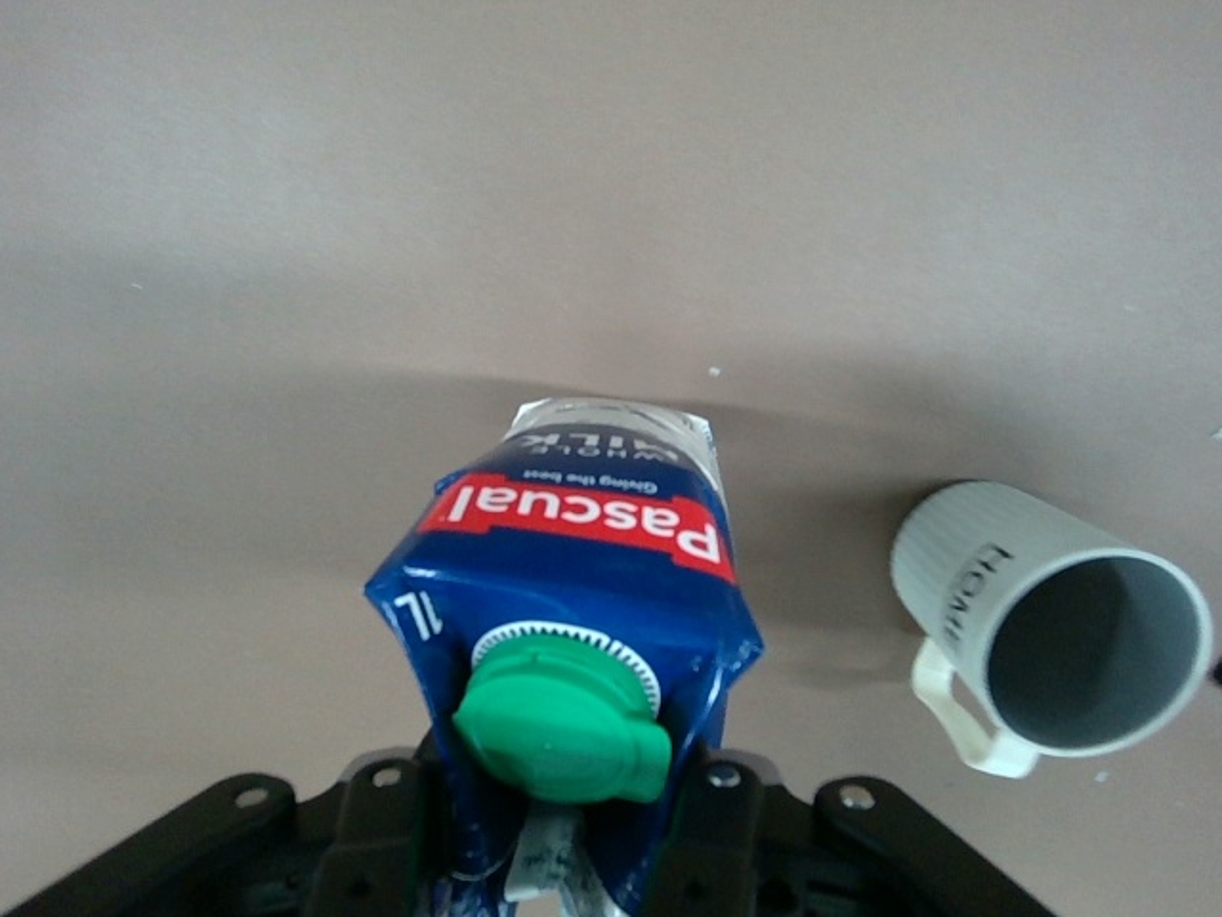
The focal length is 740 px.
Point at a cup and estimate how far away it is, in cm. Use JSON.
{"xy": [1075, 631], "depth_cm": 31.3}
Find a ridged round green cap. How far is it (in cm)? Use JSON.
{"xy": [554, 717], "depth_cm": 11.4}
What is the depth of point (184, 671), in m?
0.37
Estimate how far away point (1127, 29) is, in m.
0.30
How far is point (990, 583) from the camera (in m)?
0.26
